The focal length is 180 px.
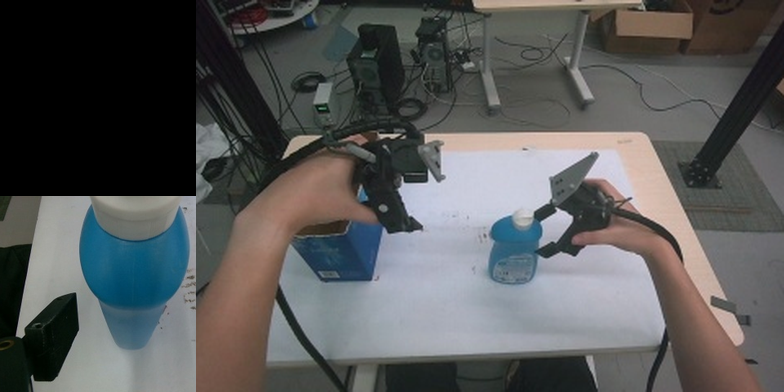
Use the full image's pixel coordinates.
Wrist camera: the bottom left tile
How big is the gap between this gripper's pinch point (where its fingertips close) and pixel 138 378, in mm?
129

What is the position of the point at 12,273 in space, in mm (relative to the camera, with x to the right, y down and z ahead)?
(-181, -45, 411)

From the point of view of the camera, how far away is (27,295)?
0.266 metres

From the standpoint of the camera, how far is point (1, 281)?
0.404m

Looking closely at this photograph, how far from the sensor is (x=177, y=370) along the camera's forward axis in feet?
0.638

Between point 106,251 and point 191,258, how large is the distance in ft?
0.749

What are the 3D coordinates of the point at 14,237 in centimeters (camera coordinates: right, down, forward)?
(-53.7, -36.5, 123.6)

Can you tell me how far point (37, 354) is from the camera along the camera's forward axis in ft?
0.238

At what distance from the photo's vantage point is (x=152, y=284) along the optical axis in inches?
2.68

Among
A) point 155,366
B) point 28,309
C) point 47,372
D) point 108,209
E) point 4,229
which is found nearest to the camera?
point 108,209

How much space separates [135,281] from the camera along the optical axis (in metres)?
0.068

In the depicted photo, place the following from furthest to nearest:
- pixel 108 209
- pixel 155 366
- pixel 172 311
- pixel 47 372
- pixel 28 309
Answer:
pixel 28 309
pixel 172 311
pixel 155 366
pixel 47 372
pixel 108 209

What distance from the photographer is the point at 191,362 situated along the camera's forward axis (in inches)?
7.68

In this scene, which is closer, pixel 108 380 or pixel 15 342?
pixel 15 342

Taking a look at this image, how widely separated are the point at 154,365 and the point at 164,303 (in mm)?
151

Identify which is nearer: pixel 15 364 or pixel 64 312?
pixel 15 364

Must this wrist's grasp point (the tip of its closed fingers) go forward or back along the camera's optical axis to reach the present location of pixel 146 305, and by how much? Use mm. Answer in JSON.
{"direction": "back", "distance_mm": 36}

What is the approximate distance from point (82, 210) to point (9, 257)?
0.676ft

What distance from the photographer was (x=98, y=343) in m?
0.223

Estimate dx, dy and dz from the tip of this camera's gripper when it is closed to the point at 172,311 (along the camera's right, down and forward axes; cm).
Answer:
(7.3, 1.7, 11.2)

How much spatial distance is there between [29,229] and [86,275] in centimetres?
131.4

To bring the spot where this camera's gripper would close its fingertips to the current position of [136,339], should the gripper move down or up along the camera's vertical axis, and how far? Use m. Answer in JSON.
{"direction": "down", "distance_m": 0.032}

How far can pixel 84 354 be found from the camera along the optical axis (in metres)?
0.220

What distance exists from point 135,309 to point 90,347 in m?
0.160

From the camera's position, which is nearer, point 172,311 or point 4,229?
point 172,311

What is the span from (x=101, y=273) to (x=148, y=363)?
0.169 metres

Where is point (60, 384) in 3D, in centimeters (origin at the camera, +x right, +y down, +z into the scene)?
(-4.2, 10.4, 21.2)
